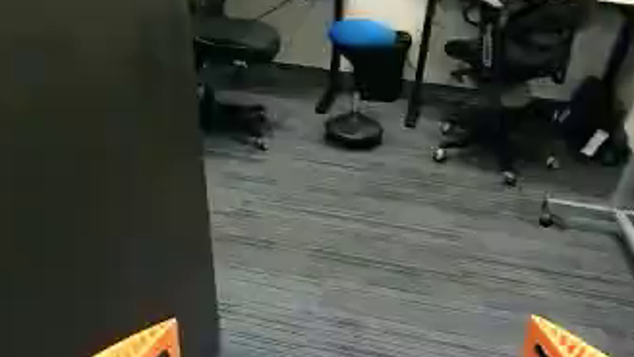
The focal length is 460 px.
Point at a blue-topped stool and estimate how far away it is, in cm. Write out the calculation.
Position in the image: (354, 37)
Endpoints: (365, 148), (370, 21)
Apparent span = √((370 - 365)² + (148 - 21)²) = 127 px
True span ≈ 62.3 cm
Depth = focal length · true span / apparent span = 460 · 62.3 / 127 = 225.7 cm
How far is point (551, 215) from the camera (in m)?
1.961
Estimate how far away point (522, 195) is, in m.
2.165
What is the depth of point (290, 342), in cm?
133.9
